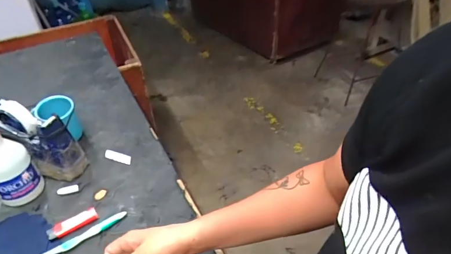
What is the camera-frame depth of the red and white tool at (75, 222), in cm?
53.6
